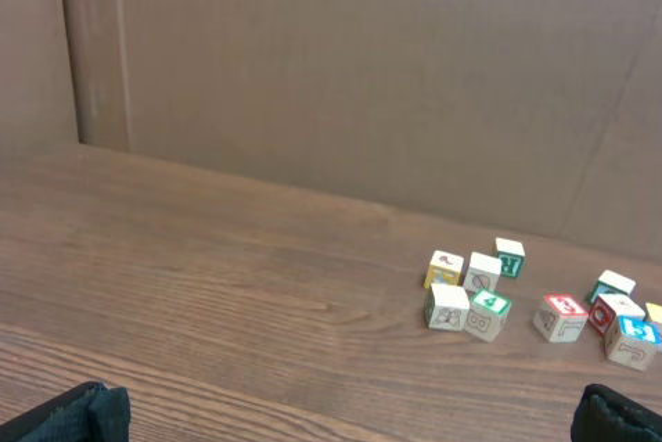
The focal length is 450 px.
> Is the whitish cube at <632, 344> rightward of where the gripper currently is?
yep
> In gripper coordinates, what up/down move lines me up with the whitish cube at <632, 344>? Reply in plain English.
It's 16.5 cm down in the gripper's frame.
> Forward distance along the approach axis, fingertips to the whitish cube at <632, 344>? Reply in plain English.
23.4 cm forward.
